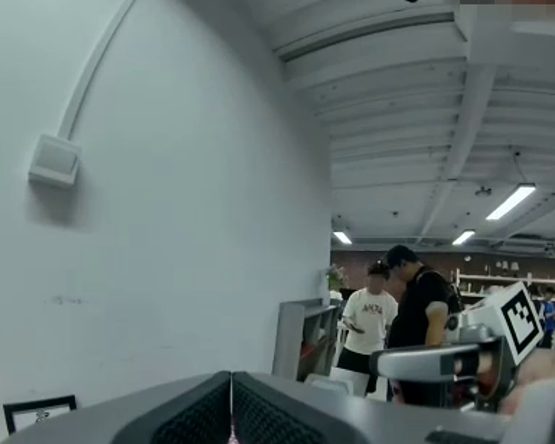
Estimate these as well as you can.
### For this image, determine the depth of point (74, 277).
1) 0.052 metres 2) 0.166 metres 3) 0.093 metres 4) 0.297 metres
4

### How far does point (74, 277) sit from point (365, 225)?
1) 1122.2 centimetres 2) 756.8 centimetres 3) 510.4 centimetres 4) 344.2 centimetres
3

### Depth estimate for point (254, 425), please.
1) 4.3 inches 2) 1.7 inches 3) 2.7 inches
3

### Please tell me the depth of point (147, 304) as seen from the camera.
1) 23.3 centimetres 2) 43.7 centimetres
2

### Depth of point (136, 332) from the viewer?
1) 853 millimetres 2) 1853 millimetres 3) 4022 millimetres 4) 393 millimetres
4

